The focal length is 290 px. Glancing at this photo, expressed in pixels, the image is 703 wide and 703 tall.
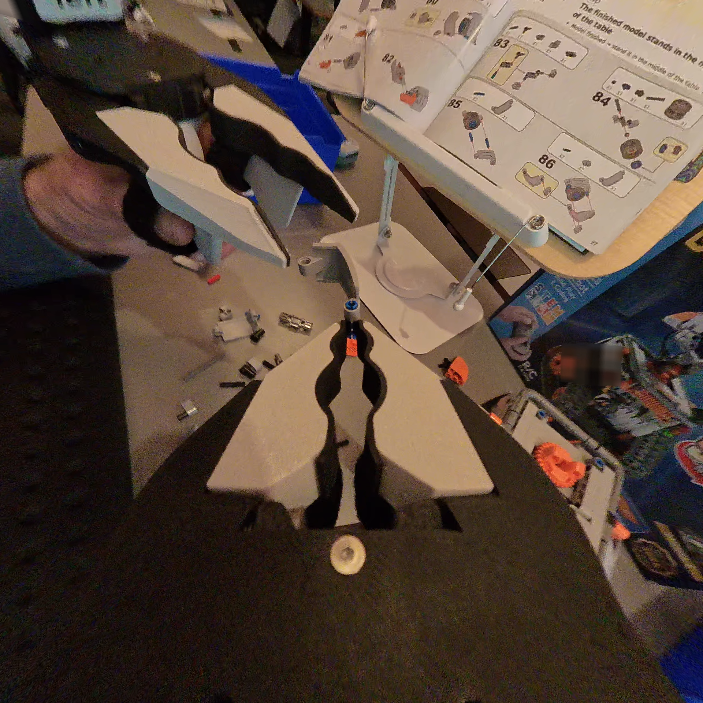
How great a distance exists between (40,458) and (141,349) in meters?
0.110

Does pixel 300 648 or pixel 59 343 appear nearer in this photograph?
pixel 300 648

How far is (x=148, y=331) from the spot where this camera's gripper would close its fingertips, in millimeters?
247

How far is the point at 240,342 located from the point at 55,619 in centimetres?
22.4

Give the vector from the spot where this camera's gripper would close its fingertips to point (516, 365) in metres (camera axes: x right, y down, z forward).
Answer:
(0.216, 0.034, 0.236)

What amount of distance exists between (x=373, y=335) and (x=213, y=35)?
2239mm

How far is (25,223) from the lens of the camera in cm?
20.2

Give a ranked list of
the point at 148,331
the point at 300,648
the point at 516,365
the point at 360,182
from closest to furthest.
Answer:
the point at 300,648, the point at 148,331, the point at 516,365, the point at 360,182

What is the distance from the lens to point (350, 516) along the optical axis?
0.832 feet

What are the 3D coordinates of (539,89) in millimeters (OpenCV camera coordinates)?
(154, -215, 243)

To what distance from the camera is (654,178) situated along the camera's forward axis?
22.3 cm

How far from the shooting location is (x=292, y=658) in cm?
3.9

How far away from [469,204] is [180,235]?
237 mm

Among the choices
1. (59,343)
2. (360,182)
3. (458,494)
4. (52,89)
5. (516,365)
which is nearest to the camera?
(458,494)

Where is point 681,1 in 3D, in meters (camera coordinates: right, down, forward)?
(0.244, -0.259, 0.219)

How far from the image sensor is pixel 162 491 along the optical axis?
2.46 inches

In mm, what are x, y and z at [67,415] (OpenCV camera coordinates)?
(-213, 48, 221)

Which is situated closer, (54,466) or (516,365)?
(54,466)

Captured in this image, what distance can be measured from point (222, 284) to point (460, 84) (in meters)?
0.308

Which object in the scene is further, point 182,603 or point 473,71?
point 473,71

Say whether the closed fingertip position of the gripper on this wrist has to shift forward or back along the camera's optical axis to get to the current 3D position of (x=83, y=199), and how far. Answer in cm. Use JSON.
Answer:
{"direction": "forward", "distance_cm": 2.6}

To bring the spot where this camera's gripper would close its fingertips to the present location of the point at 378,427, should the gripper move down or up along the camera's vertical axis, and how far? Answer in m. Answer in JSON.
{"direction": "down", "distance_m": 0.035}

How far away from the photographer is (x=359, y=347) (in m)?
0.125

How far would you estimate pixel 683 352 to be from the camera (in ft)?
0.809

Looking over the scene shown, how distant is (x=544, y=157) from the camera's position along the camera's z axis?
242 mm

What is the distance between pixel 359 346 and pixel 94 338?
26.4 cm

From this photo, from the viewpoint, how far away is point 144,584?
0.159 ft
